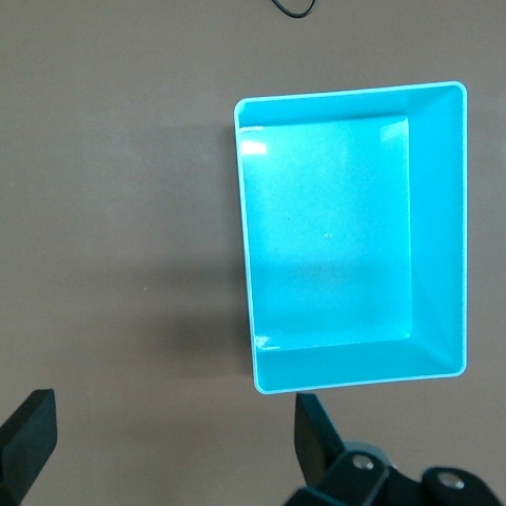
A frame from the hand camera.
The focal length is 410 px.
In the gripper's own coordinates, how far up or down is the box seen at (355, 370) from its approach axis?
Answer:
Down: 117mm.
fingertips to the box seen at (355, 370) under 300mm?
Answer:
No.
